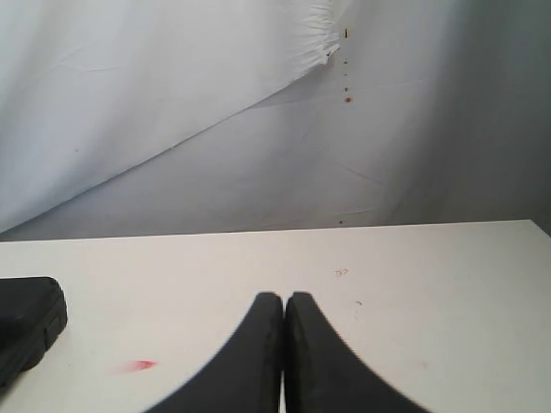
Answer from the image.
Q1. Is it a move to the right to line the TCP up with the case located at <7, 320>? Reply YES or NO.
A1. NO

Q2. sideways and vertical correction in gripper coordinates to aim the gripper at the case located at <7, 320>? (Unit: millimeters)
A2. left 242 mm, down 170 mm

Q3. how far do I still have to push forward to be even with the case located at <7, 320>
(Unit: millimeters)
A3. 285 mm

